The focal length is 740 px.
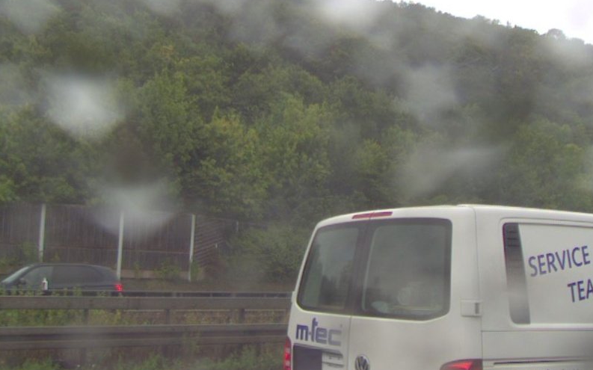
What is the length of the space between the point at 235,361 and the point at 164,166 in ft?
119

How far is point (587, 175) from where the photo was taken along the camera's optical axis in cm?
6469

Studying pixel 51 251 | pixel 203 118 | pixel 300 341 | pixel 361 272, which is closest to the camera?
pixel 300 341

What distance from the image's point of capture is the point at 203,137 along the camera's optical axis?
4116 cm

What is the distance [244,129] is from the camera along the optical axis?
44.1 meters

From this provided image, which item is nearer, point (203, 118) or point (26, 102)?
point (26, 102)

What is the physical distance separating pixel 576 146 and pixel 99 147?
39825 millimetres

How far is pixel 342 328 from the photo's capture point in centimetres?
337

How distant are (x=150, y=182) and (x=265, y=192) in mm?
9028

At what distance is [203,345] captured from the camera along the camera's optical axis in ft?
11.1

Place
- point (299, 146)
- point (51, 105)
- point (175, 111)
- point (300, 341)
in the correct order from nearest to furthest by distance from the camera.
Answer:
point (300, 341) < point (51, 105) < point (175, 111) < point (299, 146)

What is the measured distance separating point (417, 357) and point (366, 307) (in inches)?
15.1

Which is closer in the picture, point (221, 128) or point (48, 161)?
point (48, 161)

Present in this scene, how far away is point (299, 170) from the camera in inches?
1830

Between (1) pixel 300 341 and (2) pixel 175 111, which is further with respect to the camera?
(2) pixel 175 111

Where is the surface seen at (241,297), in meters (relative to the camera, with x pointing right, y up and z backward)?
(-0.26, -0.51, -3.42)

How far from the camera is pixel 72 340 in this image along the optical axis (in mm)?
10460

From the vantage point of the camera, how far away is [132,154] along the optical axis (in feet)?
123

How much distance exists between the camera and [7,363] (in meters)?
9.44

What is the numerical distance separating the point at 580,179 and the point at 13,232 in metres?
44.4

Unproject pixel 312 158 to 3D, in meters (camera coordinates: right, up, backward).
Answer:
(0.95, 1.53, -45.57)

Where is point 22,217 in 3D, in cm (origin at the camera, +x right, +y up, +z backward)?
(-1297, -146, -3406)

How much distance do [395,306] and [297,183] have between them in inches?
1683
